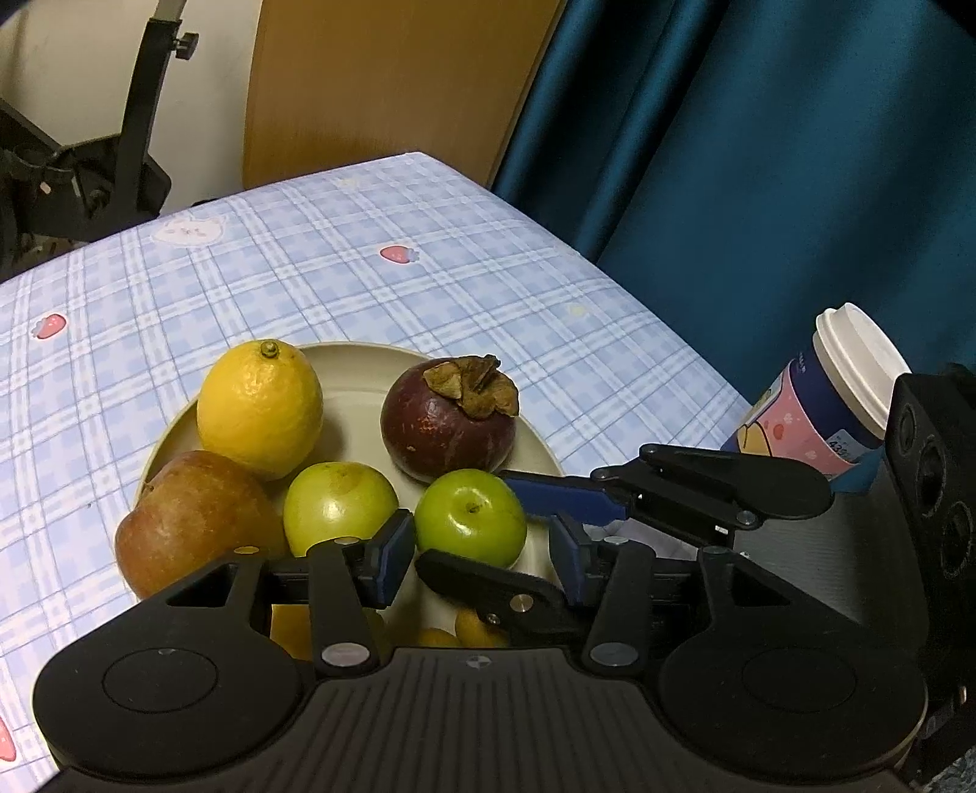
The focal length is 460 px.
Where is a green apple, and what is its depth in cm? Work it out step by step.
Pixel: (470, 519)
Opposite edges: (417, 504), (527, 526)
Apparent size = √((527 - 417)² + (526 - 504)²) = 112 px
Real size ≈ 3.8 cm
Depth = focal length · real size / apparent size = 460 · 3.8 / 112 = 15.6 cm
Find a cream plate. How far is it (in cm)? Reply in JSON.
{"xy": [537, 443], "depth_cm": 21.7}
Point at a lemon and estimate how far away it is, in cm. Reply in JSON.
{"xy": [260, 409], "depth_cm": 14.3}
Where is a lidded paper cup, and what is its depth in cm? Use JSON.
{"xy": [824, 403], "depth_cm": 18.5}
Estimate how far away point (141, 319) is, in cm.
21.2
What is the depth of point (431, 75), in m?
0.39
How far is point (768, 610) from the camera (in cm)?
6.1
